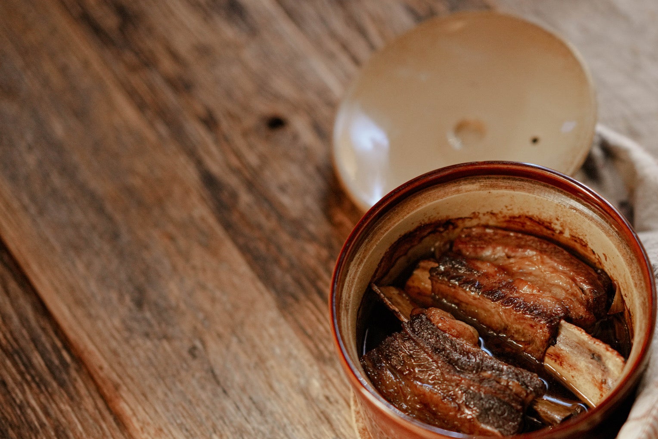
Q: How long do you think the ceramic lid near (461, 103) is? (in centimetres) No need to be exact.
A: 20 cm.
